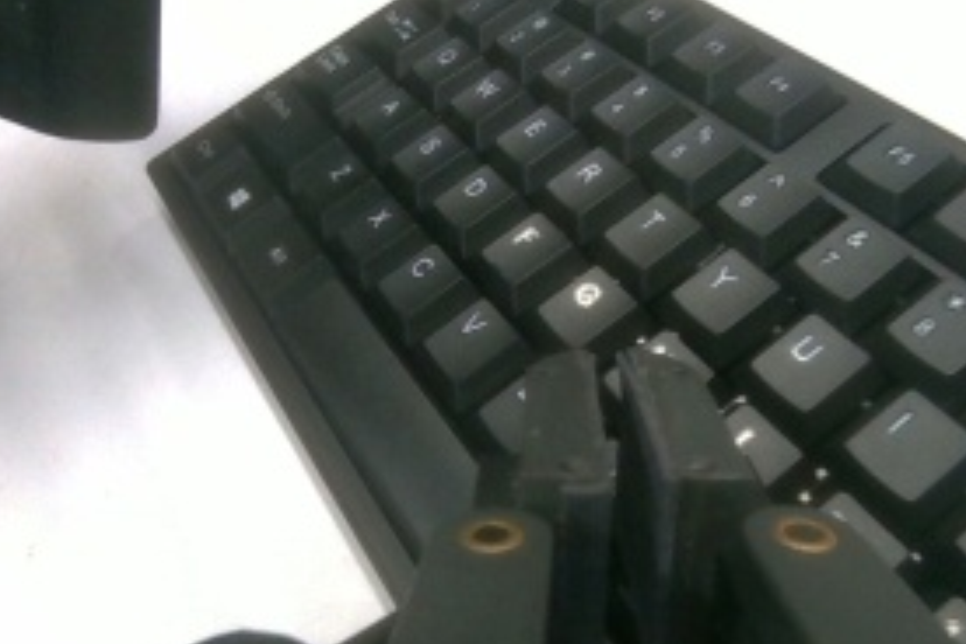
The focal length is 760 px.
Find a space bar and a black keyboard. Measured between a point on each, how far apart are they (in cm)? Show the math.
Space bar: pixel (400, 446), depth ≈ 13.1 cm
Black keyboard: pixel (558, 169), depth ≈ 15.7 cm
Difference in the image plane ≈ 6.1 cm
Depth difference = 15.7 - 13.1 = 2.6 cm
Straight-line distance = √(difference in the image plane² + depth difference²) = √(6.1² + 2.6²) = 6.6 cm
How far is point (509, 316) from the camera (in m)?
0.142
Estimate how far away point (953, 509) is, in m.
0.104
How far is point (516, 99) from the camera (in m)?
0.167
